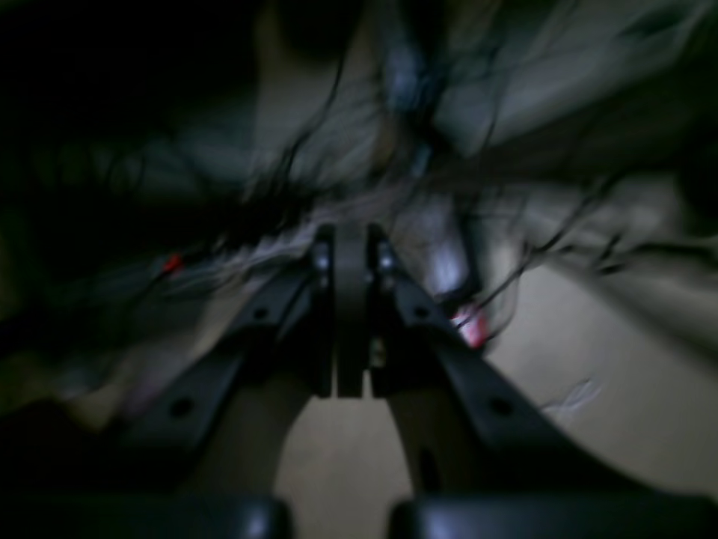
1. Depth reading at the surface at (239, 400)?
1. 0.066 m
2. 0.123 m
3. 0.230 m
1
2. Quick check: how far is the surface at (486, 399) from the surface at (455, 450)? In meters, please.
0.011 m.
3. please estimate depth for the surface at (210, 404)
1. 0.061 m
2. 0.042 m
1
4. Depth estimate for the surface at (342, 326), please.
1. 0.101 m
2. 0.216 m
1
